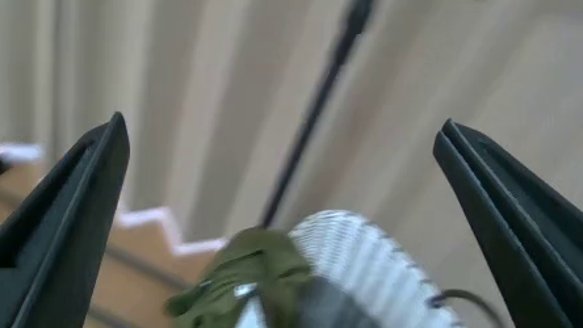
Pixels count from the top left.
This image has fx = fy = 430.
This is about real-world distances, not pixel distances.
spatial distance the spot at pixel <70, 36> to the spot at pixel <92, 11> ... 10.5 centimeters.
the spot at pixel <173, 133> depth from viewpoint ... 102.6 centimeters.
the spot at pixel <365, 238> depth estimate ... 75.4 centimeters.
depth of the spot at pixel <92, 11> ... 85.5 centimeters.
